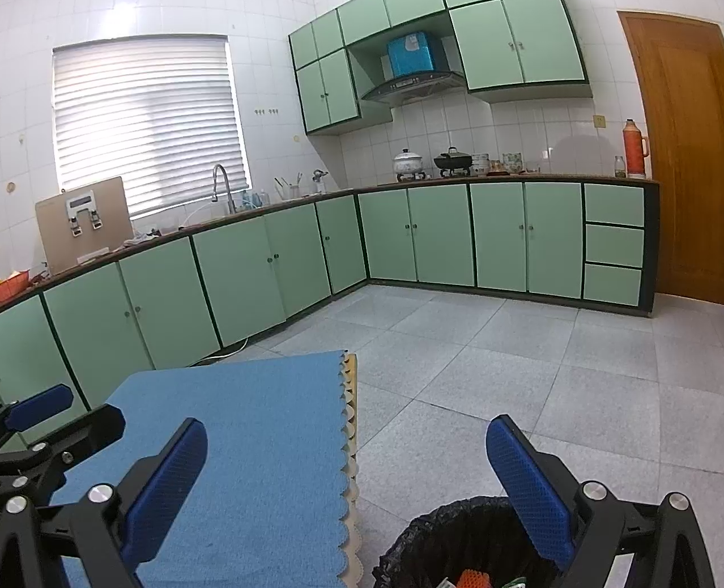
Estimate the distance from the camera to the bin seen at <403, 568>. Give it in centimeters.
42 cm.

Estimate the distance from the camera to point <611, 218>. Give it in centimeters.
152 cm.

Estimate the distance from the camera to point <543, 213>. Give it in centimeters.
179 cm.

